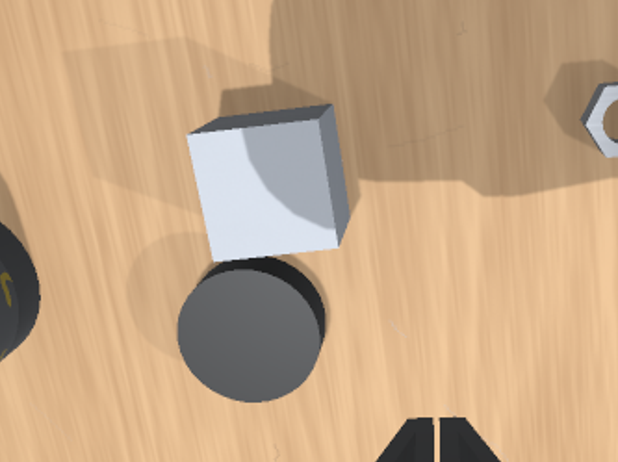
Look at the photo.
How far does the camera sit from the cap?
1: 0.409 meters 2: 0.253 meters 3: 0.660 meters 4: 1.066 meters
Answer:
2: 0.253 meters
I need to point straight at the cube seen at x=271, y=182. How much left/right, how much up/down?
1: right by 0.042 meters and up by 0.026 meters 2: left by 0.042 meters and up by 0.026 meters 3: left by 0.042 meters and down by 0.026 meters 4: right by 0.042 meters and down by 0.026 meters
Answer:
2: left by 0.042 meters and up by 0.026 meters
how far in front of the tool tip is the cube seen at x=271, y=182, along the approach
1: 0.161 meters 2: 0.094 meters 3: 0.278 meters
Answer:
2: 0.094 meters
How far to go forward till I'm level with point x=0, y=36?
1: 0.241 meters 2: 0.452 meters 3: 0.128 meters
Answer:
3: 0.128 meters
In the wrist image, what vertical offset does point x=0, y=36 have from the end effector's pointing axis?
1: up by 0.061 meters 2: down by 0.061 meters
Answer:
1: up by 0.061 meters
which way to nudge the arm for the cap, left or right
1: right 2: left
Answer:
2: left
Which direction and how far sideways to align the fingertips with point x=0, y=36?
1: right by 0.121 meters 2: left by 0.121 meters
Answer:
2: left by 0.121 meters
